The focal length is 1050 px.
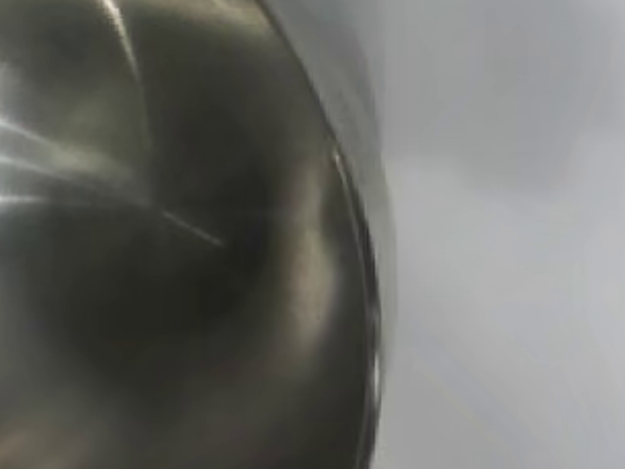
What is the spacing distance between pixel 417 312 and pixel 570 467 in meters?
0.052

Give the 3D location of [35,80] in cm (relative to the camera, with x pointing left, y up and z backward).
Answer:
(7.6, 4.2, -28.5)

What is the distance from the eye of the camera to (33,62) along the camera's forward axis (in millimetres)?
283

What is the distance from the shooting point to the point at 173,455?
10.66 inches

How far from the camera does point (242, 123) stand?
0.887ft

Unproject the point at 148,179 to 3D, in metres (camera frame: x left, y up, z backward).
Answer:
(0.044, 0.015, -0.283)

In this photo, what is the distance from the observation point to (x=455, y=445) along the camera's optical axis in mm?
274

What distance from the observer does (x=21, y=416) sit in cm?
28.4

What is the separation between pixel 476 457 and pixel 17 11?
0.165m

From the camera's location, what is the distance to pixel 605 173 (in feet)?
0.825

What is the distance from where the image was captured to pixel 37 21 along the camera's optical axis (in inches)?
10.88

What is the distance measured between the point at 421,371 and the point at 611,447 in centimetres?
4.8

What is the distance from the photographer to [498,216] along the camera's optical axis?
0.859 ft

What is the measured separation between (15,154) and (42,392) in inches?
2.58

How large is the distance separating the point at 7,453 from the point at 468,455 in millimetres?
117

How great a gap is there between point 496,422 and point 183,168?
0.103 meters

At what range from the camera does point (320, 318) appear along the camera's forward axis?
26.5 centimetres

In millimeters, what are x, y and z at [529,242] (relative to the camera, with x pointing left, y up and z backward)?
(-53, -2, -260)
